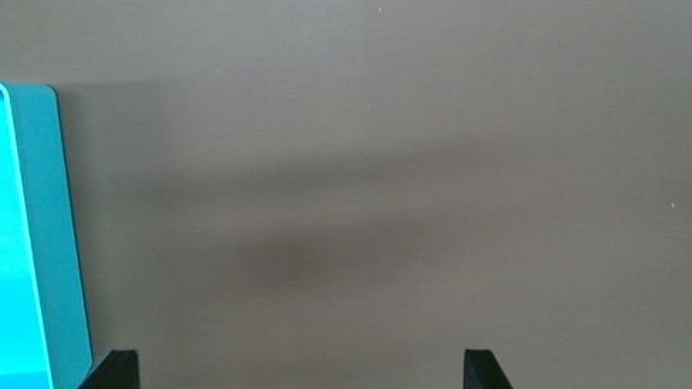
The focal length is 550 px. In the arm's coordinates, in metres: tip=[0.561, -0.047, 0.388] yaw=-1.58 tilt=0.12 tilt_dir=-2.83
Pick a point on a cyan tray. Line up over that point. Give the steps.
Cyan tray: pixel (36, 230)
Spot straight below the gripper: (312, 134)
Gap right in the picture ≈ -0.236 m
Gap up in the picture ≈ -0.061 m
Picture right, in the arm's axes = (cos(yaw), sin(yaw)) = (cos(-1.58), sin(-1.58)) = (-0.009, -1.000)
Picture up, in the arm's axes = (-sin(yaw), cos(yaw)) = (1.000, -0.009)
Move = gap right * picture right + gap up * picture up = -0.236 * (-0.009, -1.000) + (-0.061) * (1.000, -0.009) = (-0.059, 0.237) m
Target = tip + move = (0.561, -0.047) + (-0.059, 0.237) = (0.502, 0.190) m
Distance to move = sqrt((-0.059)^2 + 0.237^2) = 0.244 m
Lined up before moving (within 0.02 m)? 0.244 >= 0.02, so no
